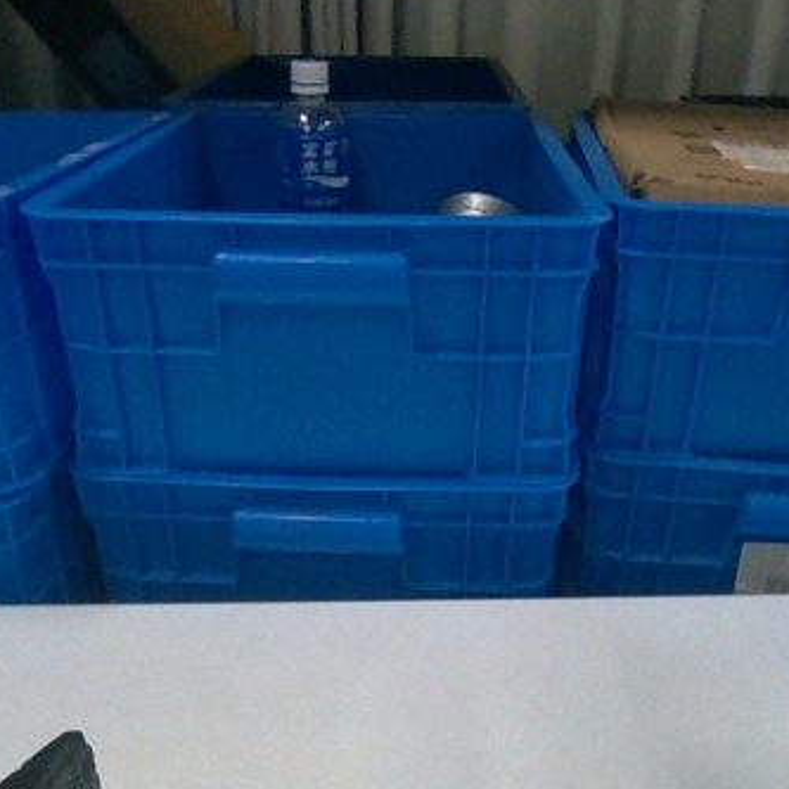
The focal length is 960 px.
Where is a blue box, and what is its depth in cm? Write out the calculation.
Location: (387, 337)
Endpoints: (58, 291), (584, 291)
Apparent span = 584 - 58 = 526 px
Physical span ≈ 28.8 cm
Depth = focal length · physical span / apparent span = 960 · 28.8 / 526 = 52.6 cm
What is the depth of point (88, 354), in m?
0.543
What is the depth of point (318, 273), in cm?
49.8
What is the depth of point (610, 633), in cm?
53.7
